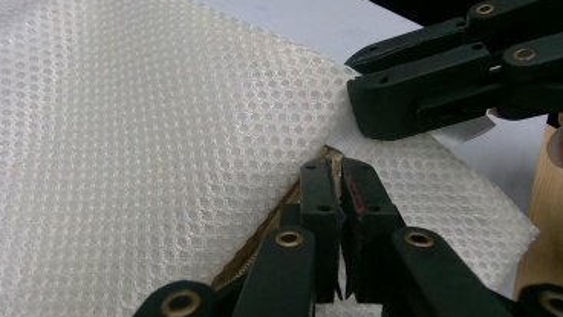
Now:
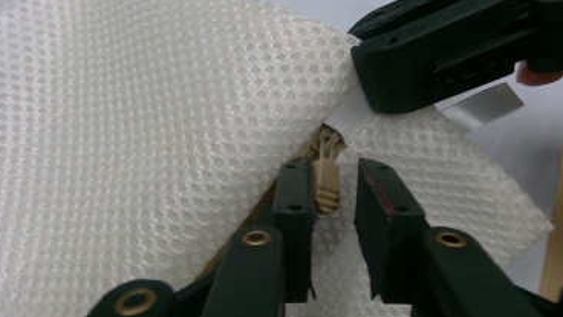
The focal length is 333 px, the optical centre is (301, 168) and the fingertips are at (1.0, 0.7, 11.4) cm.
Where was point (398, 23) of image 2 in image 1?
[389, 63]
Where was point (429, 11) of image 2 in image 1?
[417, 56]
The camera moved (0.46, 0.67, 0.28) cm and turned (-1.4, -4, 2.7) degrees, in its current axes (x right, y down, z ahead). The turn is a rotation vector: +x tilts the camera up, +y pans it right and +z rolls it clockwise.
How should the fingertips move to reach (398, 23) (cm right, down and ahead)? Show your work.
Same point in image 1: (389, 63)
Lens distortion: small
Corrected for the turn = (389, 63) rotated by (1.4, 4, -2.7) degrees = (410, 47)
Shift in y = 47 - 23 = 24 px
Pixels from centre = 47 - 168 = -121 px
Depth = (focal length × move down - pixels from centre × move ahead) / shift = (333 × 0.67 - (-121) × 0.28) / 24 = (223.11 - (-33.88)) / 24 = 256.99 / 24 = 10.7 cm
Right of the camera = (x - centre x) × depth / focal length = (398 - 301) × 10.7 / 333 = 3.1 cm
Down from the camera = (y - centre y) × depth / focal length = (23 - 168) × 10.7 / 333 = -4.7 cm
From the fingertips = (right, down, depth) - fingertips = (3.1, -4.7, 10.7) - (1.0, 0.7, 11.4) = (2.1, -5.4, -0.7) cm
Between the fingers? no
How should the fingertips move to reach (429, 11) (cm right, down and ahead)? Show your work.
Same point in image 1: (417, 56)
Lens distortion: small
Corrected for the turn = (417, 56) rotated by (1.4, 4, -2.7) degrees = (439, 38)
Shift in y = 38 - 11 = 27 px
Pixels from centre = 38 - 168 = -130 px
Depth = (focal length × move down - pixels from centre × move ahead) / shift = (333 × 0.67 - (-130) × 0.28) / 27 = (223.11 - (-36.4)) / 27 = 259.51 / 27 = 9.6 cm
Right of the camera = (x - centre x) × depth / focal length = (429 - 301) × 9.6 / 333 = 3.7 cm
Down from the camera = (y - centre y) × depth / focal length = (11 - 168) × 9.6 / 333 = -4.5 cm
From the fingertips = (right, down, depth) - fingertips = (3.7, -4.5, 9.6) - (1.0, 0.7, 11.4) = (2.7, -5.2, -1.8) cm
Between the fingers? no
